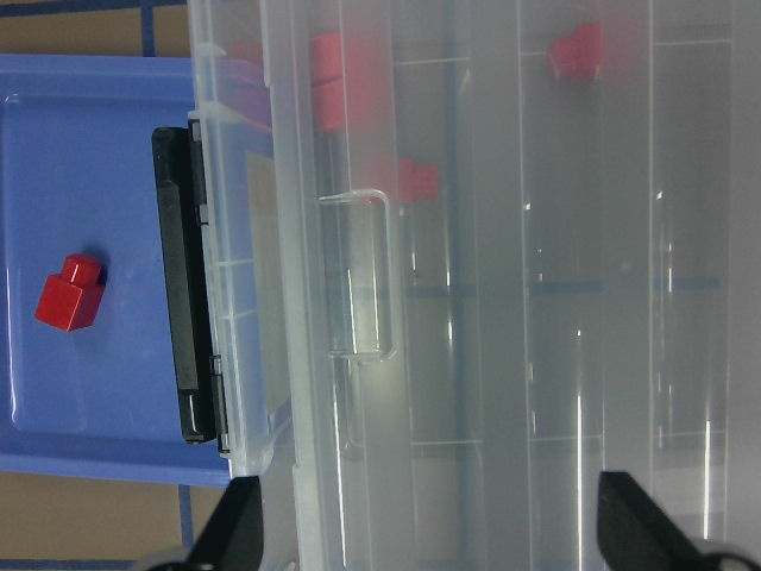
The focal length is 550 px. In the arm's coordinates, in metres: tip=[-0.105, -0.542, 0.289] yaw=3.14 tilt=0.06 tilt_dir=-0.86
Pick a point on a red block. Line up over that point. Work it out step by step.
Red block: pixel (73, 292)
Spot straight below the gripper: (416, 335)
Error right in the image ≈ -0.265 m
Error up in the image ≈ 0.043 m
Image right, in the arm's axes = (cos(yaw), sin(yaw)) = (cos(3.14), sin(3.14)) = (-1.000, 0.002)
Image up, in the arm's axes = (-sin(yaw), cos(yaw)) = (-0.002, -1.000)
Move = error right × image right + error up × image up = -0.265 × (-1.000, 0.002) + 0.043 × (-0.002, -1.000) = (0.265, -0.044) m
Goal = tip + move = (-0.105, -0.542) + (0.265, -0.044) = (0.160, -0.586) m
Distance to move = √(0.265² + (-0.044)²) = 0.269 m
Already lined up (within 0.02 m)? 0.269 ≥ 0.02, so no
